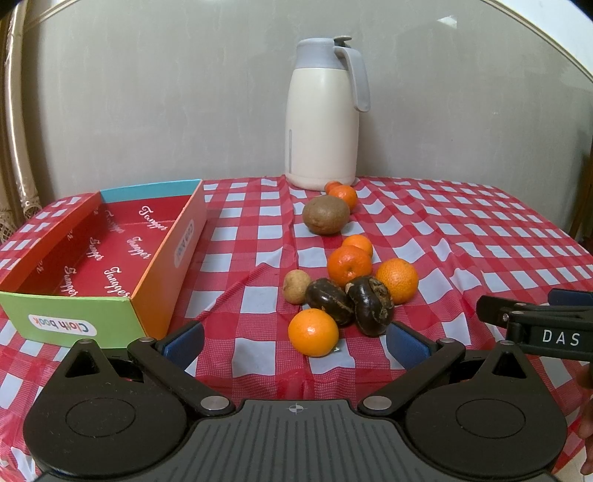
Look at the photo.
The box near (103, 275) appears at a camera distance of 251 millimetres.
The real-world width of the kiwi near (326, 215) is close to 56 millimetres.
The kiwi near (326, 215) sits 314 millimetres from the camera.
